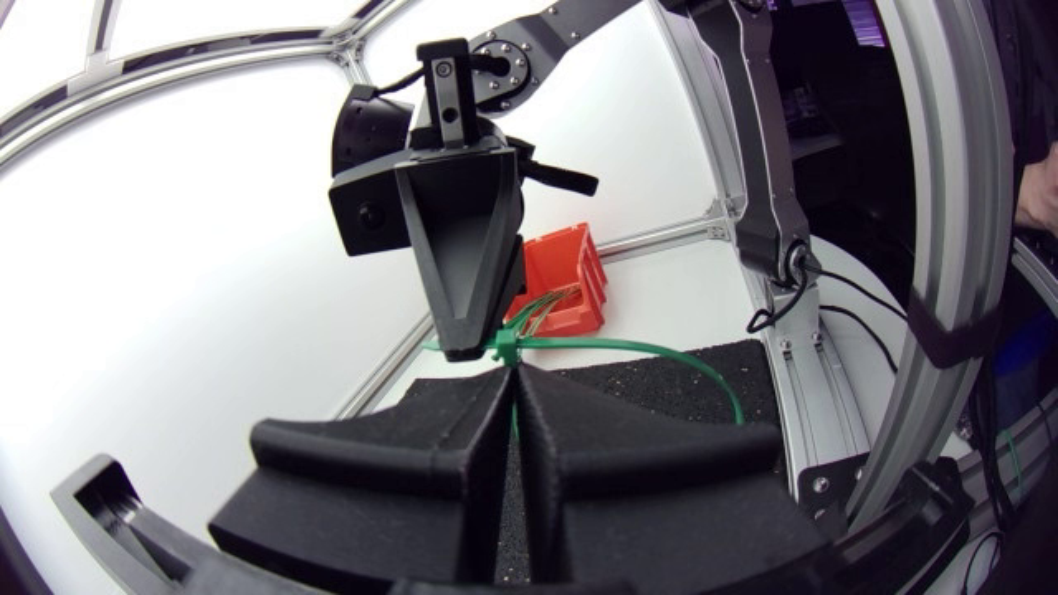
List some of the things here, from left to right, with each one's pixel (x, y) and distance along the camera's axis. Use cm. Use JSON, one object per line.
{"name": "red plastic bin", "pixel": [566, 258], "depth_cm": 74.5}
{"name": "black foam mat", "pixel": [662, 385], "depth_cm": 41.3}

